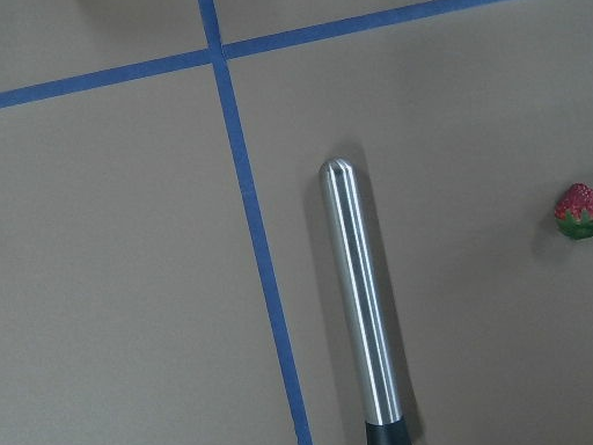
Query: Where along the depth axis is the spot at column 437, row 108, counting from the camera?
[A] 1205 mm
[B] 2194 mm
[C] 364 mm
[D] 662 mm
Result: [C]
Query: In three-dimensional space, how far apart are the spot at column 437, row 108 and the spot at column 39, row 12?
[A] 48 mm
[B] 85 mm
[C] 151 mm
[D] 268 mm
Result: [D]
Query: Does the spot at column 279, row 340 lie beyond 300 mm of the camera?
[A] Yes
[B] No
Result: [A]
